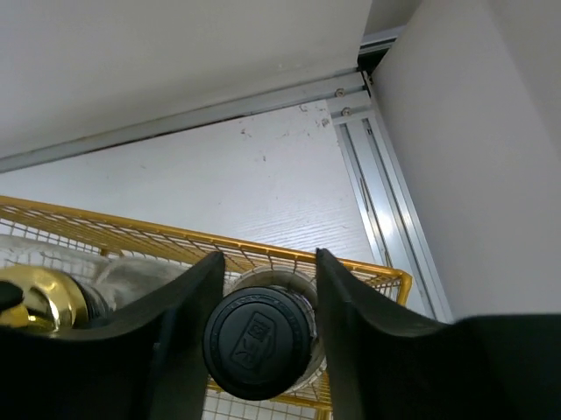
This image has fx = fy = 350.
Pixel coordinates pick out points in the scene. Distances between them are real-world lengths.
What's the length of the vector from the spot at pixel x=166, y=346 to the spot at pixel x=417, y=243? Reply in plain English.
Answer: They're about 38 cm apart.
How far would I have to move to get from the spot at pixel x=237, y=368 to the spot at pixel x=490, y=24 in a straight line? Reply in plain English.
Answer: It's about 35 cm.
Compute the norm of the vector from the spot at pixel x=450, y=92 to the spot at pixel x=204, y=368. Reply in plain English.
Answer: That's roughly 36 cm.
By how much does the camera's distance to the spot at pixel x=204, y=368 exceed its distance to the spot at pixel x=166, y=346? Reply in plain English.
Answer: Estimated 3 cm.
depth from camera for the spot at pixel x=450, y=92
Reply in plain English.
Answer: It's about 36 cm away.
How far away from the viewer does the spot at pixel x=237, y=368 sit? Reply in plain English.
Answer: Around 10 cm.
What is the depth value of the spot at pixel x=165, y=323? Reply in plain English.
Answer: 8 cm.
